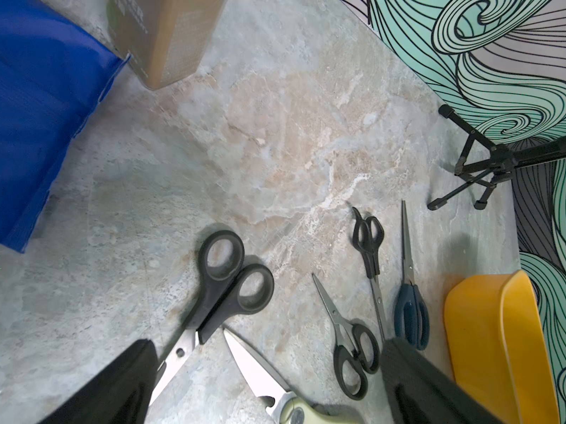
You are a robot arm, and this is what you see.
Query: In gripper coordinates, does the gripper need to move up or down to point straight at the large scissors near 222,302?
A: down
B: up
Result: A
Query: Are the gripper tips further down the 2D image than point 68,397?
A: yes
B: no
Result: B
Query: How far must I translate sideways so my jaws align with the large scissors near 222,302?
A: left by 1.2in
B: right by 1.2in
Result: A
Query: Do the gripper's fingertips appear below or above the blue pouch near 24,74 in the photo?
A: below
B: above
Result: A
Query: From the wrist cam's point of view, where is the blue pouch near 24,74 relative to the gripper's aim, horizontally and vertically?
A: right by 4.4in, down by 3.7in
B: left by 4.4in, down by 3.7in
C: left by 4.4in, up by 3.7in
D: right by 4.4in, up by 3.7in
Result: C
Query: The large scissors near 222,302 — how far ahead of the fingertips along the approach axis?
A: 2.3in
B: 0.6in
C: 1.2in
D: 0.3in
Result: A
